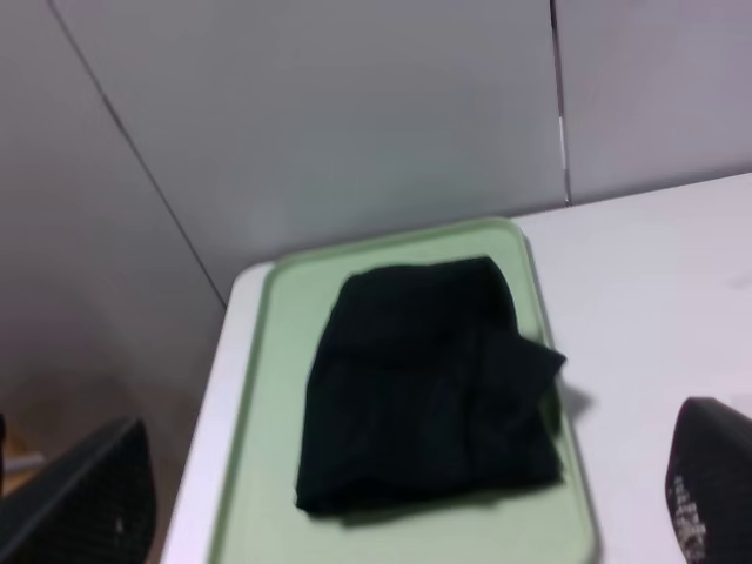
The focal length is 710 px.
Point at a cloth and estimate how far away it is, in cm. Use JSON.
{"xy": [427, 382], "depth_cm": 51.7}
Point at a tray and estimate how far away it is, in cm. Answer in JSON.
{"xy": [538, 525], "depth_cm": 46.9}
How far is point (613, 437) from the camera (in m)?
0.50
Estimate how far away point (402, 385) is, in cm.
51.8
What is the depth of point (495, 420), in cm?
48.6
